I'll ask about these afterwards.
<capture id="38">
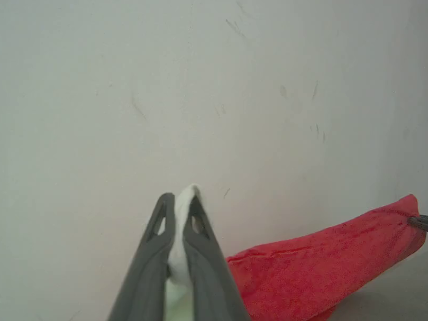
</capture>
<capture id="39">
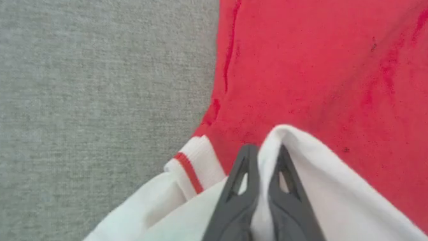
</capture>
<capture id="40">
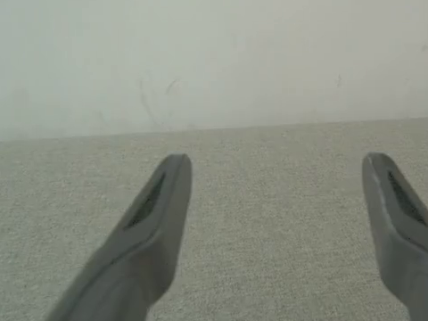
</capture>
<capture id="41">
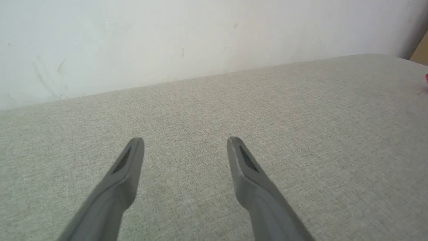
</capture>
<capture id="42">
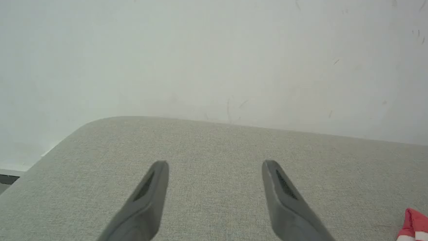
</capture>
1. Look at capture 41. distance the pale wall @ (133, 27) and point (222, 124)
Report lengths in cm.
26.9 cm
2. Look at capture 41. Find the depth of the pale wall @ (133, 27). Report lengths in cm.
36.5 cm
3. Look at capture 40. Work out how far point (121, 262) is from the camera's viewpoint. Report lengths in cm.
7.8 cm
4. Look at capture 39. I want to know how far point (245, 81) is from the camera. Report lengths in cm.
16.0 cm
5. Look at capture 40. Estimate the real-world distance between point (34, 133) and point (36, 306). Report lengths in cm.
38.3 cm
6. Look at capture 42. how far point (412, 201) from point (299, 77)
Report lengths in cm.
36.3 cm
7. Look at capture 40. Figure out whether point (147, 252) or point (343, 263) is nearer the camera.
Point (147, 252)
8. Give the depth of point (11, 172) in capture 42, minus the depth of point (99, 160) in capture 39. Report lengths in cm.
71.7 cm
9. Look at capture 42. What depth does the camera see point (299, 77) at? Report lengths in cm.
57.8 cm
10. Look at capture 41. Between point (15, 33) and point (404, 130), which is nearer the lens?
Point (404, 130)
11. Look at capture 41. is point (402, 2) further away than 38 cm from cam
Yes
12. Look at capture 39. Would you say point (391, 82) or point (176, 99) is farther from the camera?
Point (391, 82)
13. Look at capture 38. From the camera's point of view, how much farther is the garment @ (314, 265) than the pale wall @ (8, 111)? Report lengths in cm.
7.8 cm
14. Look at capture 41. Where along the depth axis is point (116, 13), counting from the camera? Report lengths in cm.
33.8 cm
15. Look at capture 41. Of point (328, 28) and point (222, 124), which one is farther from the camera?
Point (328, 28)
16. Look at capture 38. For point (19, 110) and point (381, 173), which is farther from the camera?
Point (381, 173)
